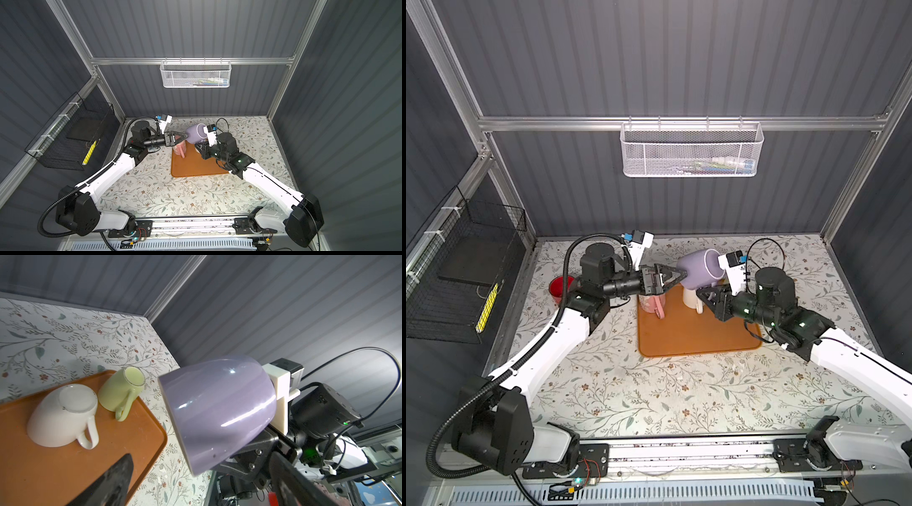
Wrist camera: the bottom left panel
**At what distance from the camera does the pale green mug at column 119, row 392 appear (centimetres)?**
32.8 centimetres from the camera.

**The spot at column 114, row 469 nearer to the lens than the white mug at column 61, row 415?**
yes

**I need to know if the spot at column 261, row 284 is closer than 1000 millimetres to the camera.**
yes

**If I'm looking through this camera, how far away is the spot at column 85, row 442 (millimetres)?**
Estimated at 274 millimetres.

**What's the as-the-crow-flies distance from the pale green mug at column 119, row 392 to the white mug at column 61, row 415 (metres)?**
Close to 0.121 metres.

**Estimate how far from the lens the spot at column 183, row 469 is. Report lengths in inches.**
Depth: 17.7 inches.

